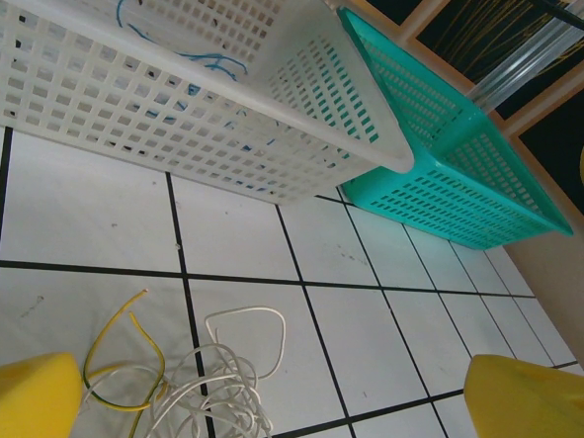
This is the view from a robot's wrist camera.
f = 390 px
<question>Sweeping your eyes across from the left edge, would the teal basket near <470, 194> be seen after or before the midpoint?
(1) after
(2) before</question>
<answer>(1) after</answer>
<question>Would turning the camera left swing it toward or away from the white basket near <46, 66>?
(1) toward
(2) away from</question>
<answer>(1) toward</answer>
